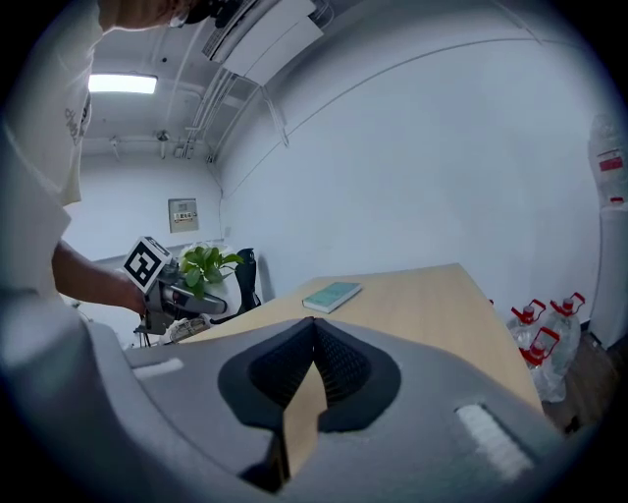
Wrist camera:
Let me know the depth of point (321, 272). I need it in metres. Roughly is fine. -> Approx. 1.22 m
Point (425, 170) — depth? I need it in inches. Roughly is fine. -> Approx. 26 in
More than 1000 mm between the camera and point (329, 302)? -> No
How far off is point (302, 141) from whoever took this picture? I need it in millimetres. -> Approx. 1120 mm
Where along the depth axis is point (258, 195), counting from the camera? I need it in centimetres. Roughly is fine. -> Approx. 159 cm
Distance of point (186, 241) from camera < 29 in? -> No
